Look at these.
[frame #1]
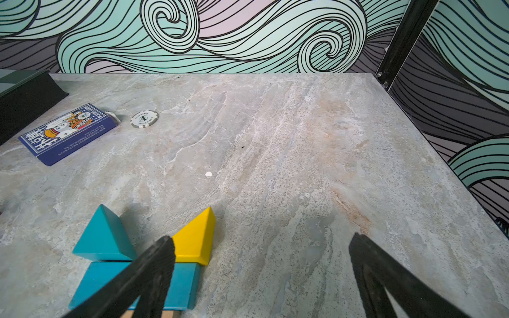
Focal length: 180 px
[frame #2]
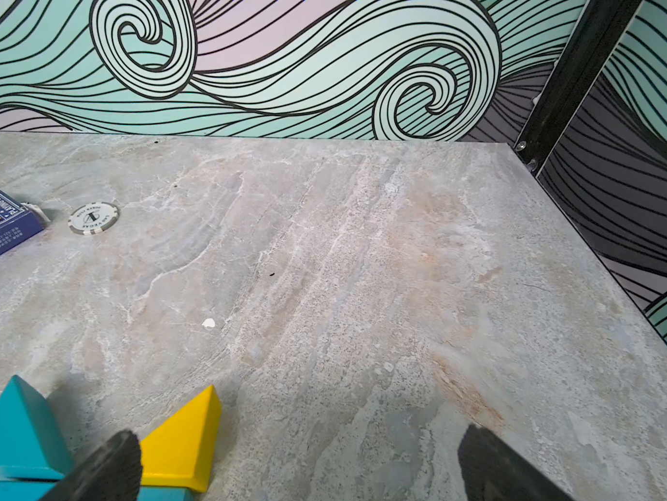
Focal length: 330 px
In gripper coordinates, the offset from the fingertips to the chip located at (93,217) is 7 in to the left, 0 in up and 9 in forward.
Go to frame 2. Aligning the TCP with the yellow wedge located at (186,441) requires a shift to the left.
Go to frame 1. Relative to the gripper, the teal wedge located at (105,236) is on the left.
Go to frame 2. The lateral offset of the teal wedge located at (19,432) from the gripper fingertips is 5 in to the left.
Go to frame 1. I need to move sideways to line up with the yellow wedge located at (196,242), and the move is 2 in to the left.
